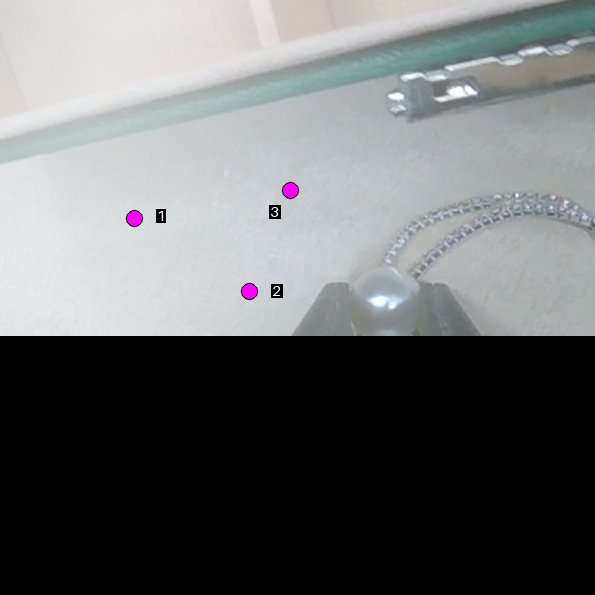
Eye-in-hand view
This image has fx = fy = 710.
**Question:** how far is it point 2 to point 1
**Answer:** 3.2 centimetres.

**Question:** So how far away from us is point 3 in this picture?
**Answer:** 15.4 centimetres.

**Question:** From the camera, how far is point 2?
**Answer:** 16.3 centimetres.

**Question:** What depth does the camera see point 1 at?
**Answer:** 16.8 centimetres.

